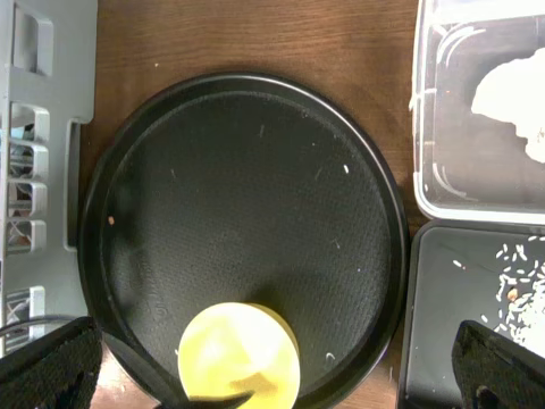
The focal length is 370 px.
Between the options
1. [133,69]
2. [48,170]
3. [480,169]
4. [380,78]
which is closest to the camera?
[480,169]

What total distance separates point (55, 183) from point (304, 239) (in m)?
0.281

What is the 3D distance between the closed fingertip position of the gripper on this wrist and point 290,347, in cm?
25.0

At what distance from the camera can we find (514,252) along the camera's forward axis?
31.2cm

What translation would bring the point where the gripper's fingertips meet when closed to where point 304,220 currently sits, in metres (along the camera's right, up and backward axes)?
(0.032, 0.018, -0.272)

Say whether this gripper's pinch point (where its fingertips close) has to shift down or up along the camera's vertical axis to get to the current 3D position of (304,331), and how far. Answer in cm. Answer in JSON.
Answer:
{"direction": "down", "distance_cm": 9.1}

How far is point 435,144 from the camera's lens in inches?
12.98

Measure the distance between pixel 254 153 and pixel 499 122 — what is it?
0.225m

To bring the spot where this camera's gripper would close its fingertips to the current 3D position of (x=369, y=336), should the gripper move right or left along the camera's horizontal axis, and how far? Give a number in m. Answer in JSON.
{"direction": "right", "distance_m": 0.091}

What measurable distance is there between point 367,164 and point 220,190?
15.4 centimetres

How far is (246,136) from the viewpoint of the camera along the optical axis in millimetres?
386

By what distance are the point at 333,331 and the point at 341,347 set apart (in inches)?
0.65

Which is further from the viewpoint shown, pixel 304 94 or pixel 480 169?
pixel 304 94

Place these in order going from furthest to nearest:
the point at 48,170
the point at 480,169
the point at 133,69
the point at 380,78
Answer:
the point at 133,69 → the point at 48,170 → the point at 380,78 → the point at 480,169

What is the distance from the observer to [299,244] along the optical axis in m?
0.368

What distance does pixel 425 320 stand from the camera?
33.2cm

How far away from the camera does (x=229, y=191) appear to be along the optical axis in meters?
0.392

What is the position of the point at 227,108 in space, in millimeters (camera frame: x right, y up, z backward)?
(-48, 102, -393)

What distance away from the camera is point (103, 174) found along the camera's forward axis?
1.409 ft

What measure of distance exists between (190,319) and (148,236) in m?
0.105

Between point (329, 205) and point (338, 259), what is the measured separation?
53mm

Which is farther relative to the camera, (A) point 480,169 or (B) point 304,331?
(B) point 304,331

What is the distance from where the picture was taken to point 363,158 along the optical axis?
0.348m

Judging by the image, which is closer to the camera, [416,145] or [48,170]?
[416,145]

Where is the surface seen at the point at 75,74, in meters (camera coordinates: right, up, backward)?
(-0.230, 0.152, -0.427)

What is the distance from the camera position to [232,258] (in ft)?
1.282

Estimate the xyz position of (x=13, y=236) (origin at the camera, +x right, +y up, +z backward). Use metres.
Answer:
(-0.264, -0.033, -0.373)
